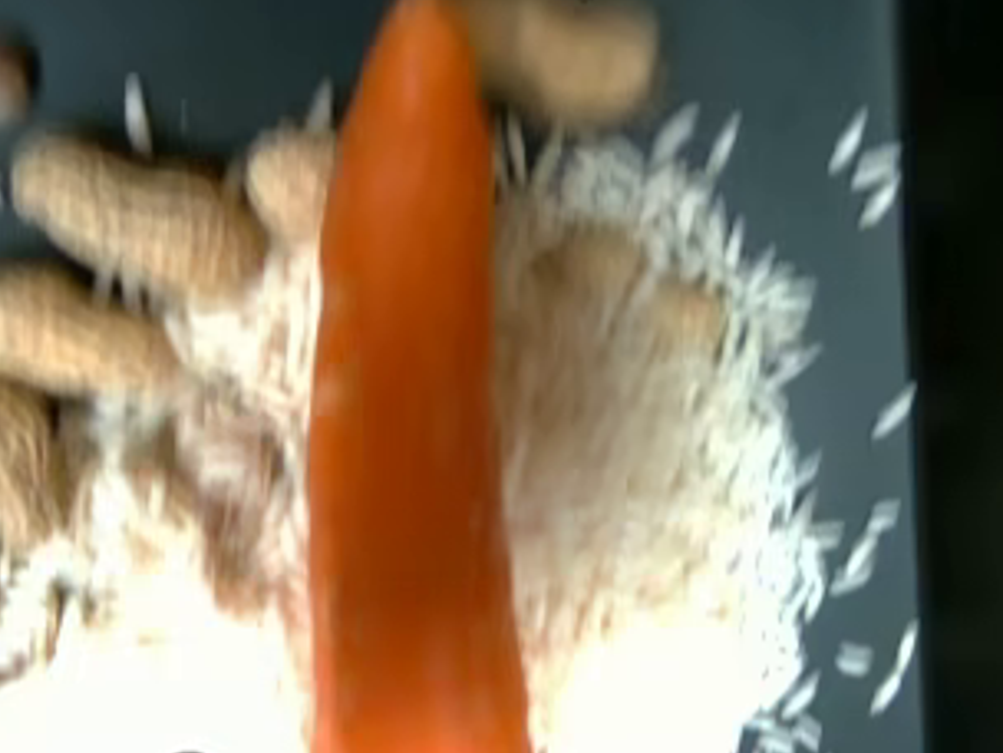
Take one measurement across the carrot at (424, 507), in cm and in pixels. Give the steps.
Physical size ≈ 1.9 cm
Endpoints: (312, 512), (500, 505)
Apparent size = sqrt((500 - 312)^2 + (512 - 505)^2) = 188 px
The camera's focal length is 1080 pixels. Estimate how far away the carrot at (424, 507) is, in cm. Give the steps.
Distance = focal length * physical size / apparent size = 1080 * 1.9 / 188 = 10.9 cm
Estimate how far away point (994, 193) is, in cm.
13.4
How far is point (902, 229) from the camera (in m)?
0.143
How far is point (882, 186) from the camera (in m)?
0.140
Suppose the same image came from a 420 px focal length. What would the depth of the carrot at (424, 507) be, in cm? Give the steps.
Distance = focal length * physical size / apparent size = 420 * 1.9 / 188 = 4.2 cm
